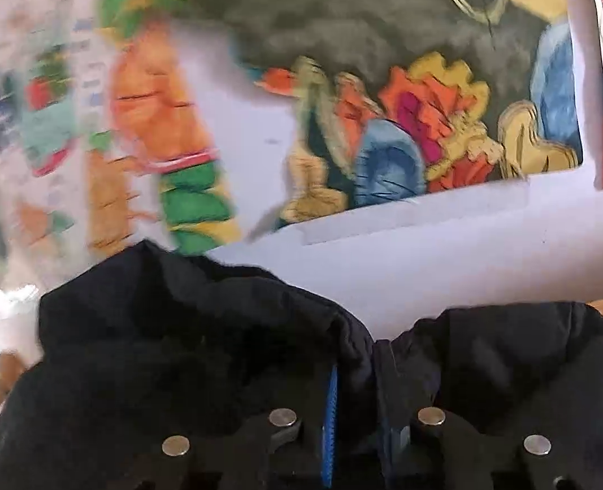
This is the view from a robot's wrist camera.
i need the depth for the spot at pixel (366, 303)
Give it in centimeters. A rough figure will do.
27 centimeters
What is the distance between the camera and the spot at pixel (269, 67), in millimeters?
194 millimeters
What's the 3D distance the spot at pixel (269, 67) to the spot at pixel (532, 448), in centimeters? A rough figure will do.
22 centimeters
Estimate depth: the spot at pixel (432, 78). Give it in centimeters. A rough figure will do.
18 centimeters
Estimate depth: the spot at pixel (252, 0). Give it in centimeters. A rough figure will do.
17 centimeters
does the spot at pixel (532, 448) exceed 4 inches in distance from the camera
nope
